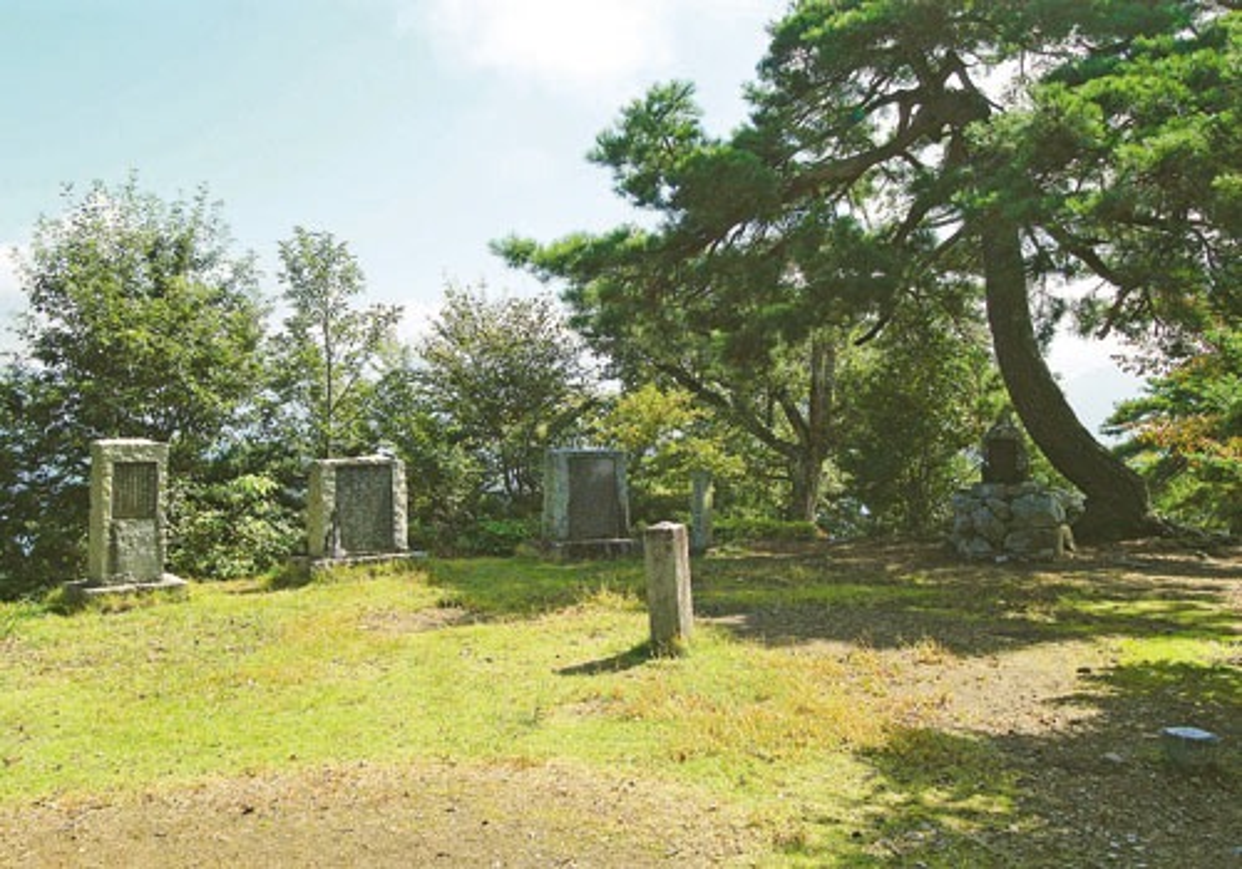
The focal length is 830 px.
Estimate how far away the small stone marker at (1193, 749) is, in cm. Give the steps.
Opposite edges: (1160, 738), (1219, 738)
Actual span across the view: about 29.5 cm
Span in the image = 1219 - 1160 = 59 px
Distance from the camera = focal length * actual span / span in the image = 830 * 29.5 / 59 = 415.0 cm
